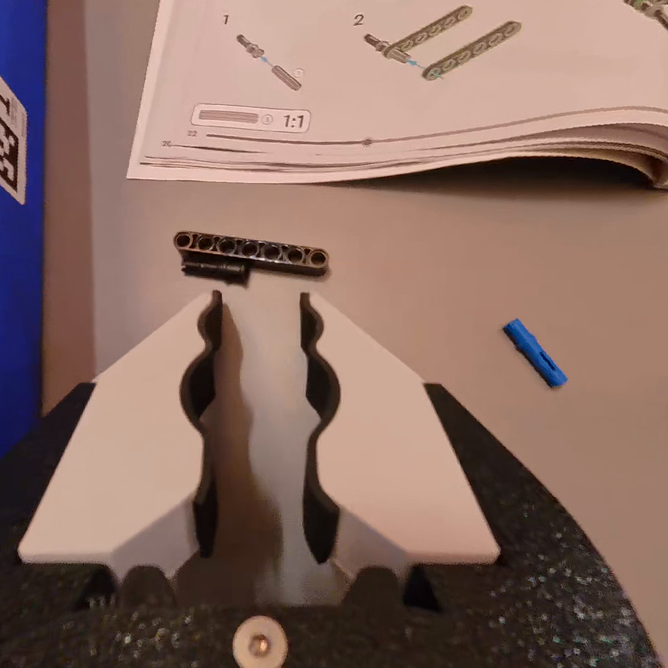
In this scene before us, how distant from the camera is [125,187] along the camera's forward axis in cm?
16.3

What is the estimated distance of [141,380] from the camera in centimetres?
9.0

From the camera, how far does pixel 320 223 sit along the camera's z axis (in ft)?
0.536

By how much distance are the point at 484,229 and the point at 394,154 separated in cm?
4.1

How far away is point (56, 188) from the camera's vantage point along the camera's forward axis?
0.161 meters

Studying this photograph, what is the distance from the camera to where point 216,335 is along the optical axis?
129mm

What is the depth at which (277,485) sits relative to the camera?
0.456 ft

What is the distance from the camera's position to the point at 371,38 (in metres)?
0.178

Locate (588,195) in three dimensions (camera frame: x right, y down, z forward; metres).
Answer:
(0.086, -0.047, 0.170)

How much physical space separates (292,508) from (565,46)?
0.552 feet

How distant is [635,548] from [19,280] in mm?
206

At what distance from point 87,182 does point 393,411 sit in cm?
15.0

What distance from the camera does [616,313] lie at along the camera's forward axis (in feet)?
0.525

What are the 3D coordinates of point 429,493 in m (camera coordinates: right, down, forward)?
(0.015, 0.026, 0.075)

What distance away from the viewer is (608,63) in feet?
0.488

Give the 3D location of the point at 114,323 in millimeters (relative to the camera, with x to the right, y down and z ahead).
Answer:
(-80, -4, 149)
